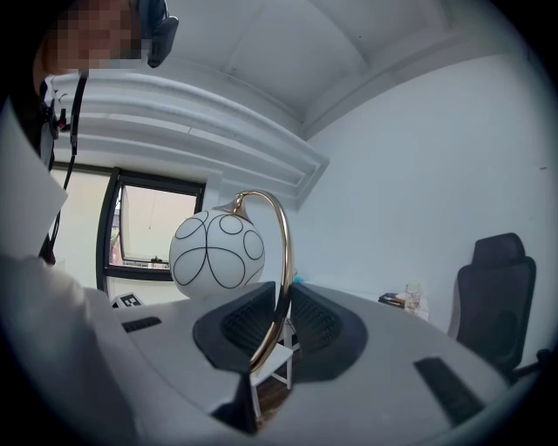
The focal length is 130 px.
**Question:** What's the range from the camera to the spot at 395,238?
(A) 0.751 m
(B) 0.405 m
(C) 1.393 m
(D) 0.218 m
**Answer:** (A)

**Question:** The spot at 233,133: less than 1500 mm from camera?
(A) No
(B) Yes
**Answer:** (B)

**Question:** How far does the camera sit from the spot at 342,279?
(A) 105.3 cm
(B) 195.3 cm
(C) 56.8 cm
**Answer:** (A)

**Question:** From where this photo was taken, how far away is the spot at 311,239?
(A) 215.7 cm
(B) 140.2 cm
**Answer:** (B)

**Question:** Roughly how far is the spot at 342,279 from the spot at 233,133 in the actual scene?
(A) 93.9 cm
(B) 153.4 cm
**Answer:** (B)

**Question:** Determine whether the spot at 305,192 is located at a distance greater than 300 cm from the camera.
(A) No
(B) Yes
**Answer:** (A)

